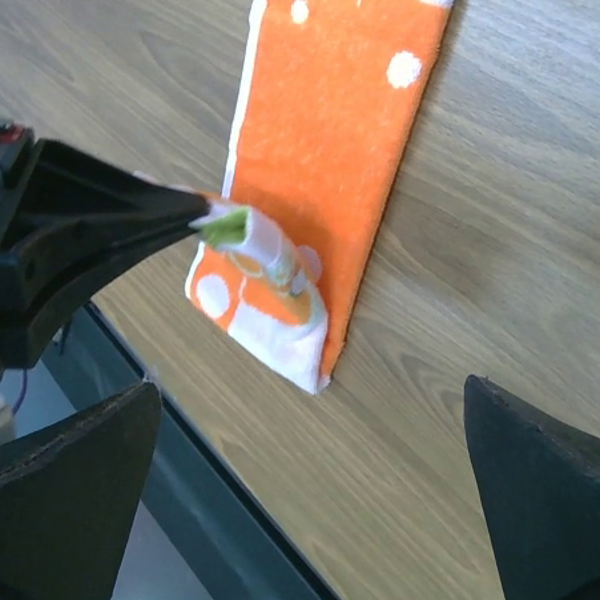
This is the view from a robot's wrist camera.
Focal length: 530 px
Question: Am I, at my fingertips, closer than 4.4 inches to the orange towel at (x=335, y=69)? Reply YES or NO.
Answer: NO.

